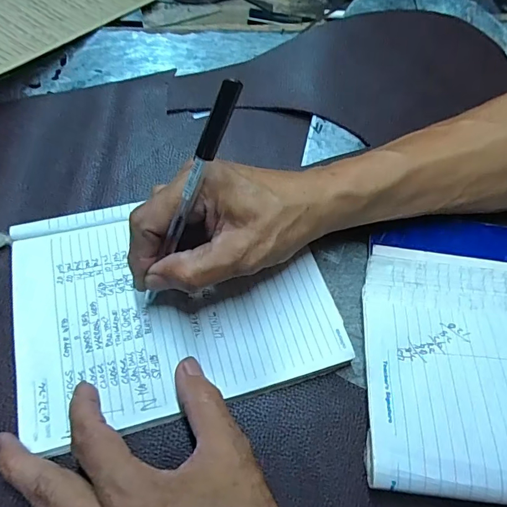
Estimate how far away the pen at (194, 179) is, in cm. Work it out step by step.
Opposite edges: (235, 80), (146, 305)
Actual span across the view ≈ 13.3 cm
Span in the image = √((235 - 146)² + (305 - 80)²) = 242 px
Focal length ≈ 420 px
Distance from the camera = focal length × actual span / span in the image = 420 × 13.3 / 242 = 23.1 cm
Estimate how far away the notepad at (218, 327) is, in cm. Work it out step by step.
Opposite edges: (14, 338), (349, 338)
Actual span across the view ≈ 22.1 cm
Span in the image = 349 - 14 = 335 px
Distance from the camera = focal length × actual span / span in the image = 420 × 22.1 / 335 = 27.7 cm
